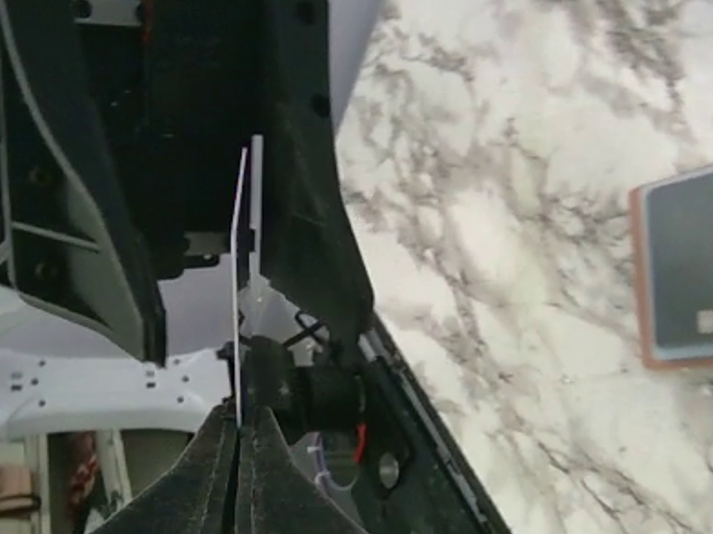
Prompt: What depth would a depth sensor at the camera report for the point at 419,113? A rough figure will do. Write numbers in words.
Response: six hundred forty-six millimetres

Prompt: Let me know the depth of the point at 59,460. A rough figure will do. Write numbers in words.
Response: two thousand three hundred seventy millimetres

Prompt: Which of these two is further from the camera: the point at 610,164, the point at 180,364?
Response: the point at 180,364

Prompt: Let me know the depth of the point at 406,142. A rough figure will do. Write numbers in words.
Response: six hundred sixty millimetres

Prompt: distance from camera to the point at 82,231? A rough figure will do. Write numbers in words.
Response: one hundred ninety-four millimetres

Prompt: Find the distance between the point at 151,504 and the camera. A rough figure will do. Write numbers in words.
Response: eighty-six millimetres

